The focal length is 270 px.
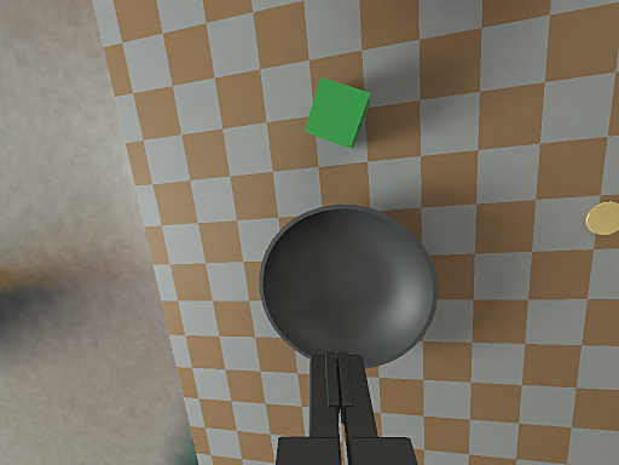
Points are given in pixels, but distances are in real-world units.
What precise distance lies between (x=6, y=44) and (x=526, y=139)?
1.755 metres

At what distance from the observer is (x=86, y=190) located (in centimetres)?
116.3

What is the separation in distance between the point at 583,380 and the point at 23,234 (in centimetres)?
189.4

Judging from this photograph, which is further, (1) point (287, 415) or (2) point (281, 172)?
(1) point (287, 415)

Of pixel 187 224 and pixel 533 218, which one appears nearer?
pixel 533 218

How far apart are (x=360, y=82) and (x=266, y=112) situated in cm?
7.0

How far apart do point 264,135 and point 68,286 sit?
1604 millimetres

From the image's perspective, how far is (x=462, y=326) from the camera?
0.211 m

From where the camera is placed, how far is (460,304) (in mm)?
208

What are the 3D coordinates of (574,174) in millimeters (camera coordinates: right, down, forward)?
(171, -37, 175)

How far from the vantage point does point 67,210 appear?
3.954 feet

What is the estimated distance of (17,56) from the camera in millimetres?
1082

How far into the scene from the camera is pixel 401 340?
0.651 feet

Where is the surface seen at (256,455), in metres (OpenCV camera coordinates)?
(-0.054, 0.231, 0.282)

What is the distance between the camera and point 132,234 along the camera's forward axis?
1169 mm

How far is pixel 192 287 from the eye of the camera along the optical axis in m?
0.250

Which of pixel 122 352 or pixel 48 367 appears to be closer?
pixel 122 352
